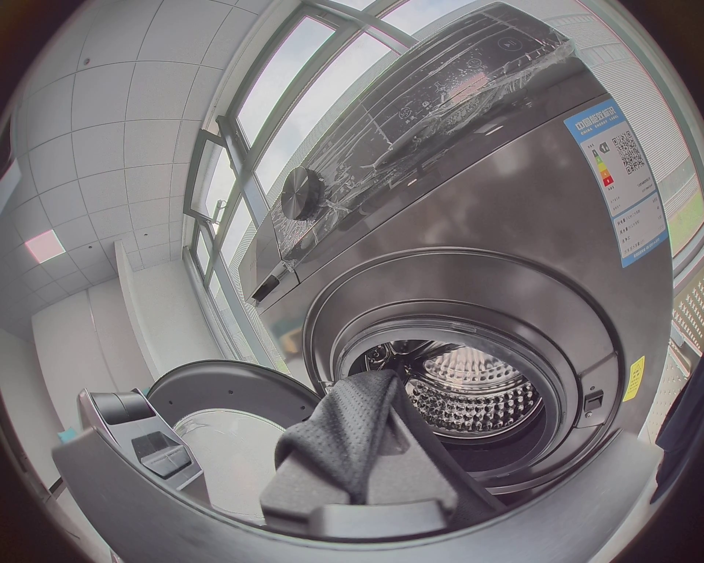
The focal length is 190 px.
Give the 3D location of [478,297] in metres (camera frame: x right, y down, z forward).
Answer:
(0.107, 0.014, 0.143)

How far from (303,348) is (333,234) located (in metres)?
0.219

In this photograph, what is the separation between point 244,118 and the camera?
1363 mm

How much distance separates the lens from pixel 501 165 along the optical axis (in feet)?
0.316

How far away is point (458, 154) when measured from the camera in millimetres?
109

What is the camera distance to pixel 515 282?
0.390 ft

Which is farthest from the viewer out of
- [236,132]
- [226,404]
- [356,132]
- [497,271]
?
[236,132]

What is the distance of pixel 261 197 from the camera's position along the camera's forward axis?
1.471 m

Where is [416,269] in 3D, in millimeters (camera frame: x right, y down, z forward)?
(58, -10, 165)

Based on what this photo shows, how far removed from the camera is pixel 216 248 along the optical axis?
2370mm

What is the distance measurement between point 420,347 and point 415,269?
1.456 ft

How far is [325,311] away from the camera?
0.259m

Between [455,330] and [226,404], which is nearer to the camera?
[455,330]

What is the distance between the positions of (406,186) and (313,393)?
36.1cm

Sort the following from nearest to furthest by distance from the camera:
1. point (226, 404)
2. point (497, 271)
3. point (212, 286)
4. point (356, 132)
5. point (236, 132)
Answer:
1. point (497, 271)
2. point (356, 132)
3. point (226, 404)
4. point (236, 132)
5. point (212, 286)

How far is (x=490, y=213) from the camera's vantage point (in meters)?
0.112

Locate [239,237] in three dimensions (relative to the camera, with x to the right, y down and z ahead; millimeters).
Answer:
(-1292, -496, 1958)

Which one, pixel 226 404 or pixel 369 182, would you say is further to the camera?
pixel 226 404

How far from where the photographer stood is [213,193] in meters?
2.042

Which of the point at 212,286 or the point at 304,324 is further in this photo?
the point at 212,286

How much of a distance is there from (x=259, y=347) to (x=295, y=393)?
2.463 metres

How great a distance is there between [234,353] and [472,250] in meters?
3.969

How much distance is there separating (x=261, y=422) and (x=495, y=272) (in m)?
0.401
